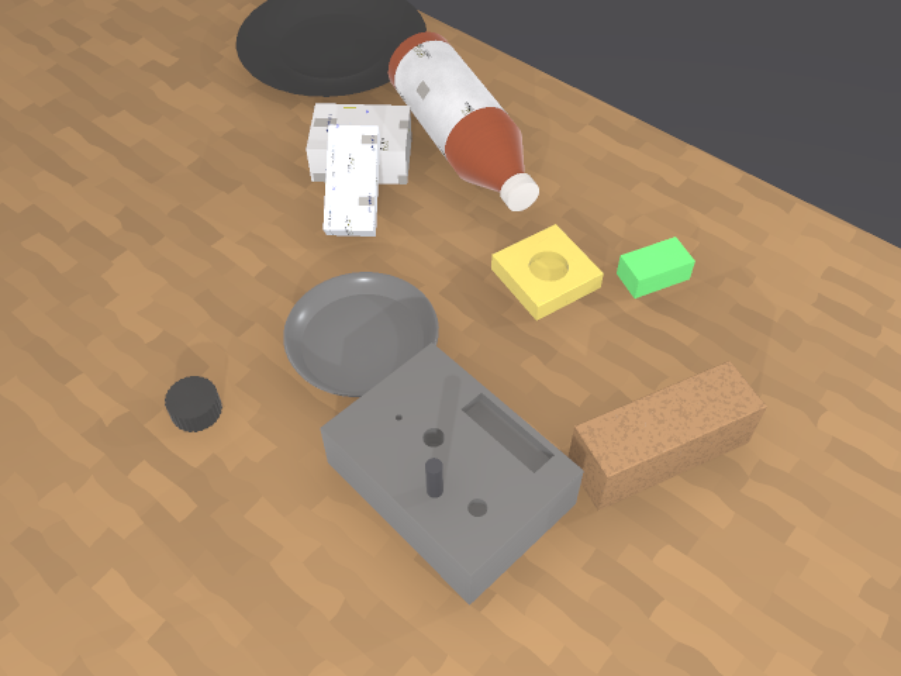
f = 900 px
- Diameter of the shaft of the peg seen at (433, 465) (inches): 0.4
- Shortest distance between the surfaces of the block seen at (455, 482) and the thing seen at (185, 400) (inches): 3.6
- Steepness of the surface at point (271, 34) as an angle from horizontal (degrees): 20
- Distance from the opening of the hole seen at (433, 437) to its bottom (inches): 0.8
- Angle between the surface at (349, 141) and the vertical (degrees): 59
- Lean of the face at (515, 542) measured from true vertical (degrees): 1
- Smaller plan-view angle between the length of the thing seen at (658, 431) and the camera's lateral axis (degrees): 25
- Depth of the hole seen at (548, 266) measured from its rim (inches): 0.3
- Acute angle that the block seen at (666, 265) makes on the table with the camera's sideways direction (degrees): 23
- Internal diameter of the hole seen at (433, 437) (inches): 0.6
